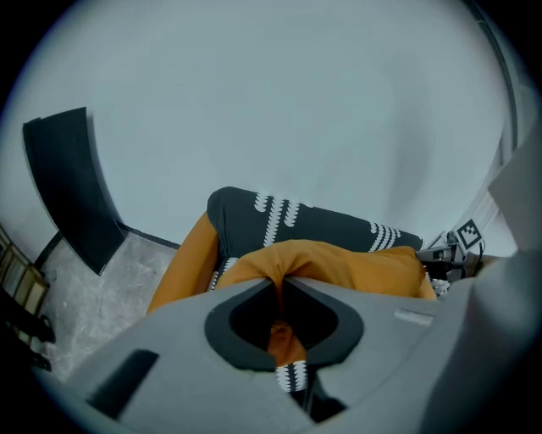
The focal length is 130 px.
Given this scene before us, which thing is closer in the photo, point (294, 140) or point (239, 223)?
point (294, 140)

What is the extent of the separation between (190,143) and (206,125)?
0.100m

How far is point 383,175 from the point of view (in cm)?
45.3

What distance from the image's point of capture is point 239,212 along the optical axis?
1.637ft

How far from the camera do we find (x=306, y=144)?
0.411m

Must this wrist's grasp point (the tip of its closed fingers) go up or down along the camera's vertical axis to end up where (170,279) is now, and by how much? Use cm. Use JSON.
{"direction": "down", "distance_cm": 12.1}

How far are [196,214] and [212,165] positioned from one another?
0.929 ft

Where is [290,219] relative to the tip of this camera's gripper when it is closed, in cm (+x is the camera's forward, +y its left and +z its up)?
(41.1, -6.6, 3.7)

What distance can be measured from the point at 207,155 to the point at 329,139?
0.453 m

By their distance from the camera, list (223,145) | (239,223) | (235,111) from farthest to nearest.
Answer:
(239,223) → (223,145) → (235,111)

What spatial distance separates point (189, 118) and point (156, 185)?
0.381m

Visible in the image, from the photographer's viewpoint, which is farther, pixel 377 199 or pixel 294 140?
pixel 377 199

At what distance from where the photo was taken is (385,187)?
48.6cm

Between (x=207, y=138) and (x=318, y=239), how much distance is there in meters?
0.619

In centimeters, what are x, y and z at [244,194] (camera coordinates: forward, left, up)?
(49.7, 11.3, 8.5)

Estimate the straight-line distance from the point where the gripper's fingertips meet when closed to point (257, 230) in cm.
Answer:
42.5

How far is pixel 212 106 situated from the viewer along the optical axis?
333 millimetres

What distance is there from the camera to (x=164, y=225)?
65.1cm

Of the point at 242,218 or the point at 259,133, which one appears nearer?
the point at 259,133

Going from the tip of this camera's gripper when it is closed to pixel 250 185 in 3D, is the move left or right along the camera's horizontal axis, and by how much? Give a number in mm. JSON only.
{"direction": "left", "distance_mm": 100}

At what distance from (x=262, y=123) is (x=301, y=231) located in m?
0.445

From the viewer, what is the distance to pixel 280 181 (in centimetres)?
49.8

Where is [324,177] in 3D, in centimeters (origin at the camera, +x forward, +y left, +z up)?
(48.2, -20.8, 15.4)

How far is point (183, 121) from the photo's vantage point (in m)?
0.352

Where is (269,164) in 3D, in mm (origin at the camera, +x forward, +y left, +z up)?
(461, 12, 192)

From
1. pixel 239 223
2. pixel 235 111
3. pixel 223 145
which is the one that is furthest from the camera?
pixel 239 223

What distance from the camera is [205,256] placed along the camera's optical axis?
397 mm
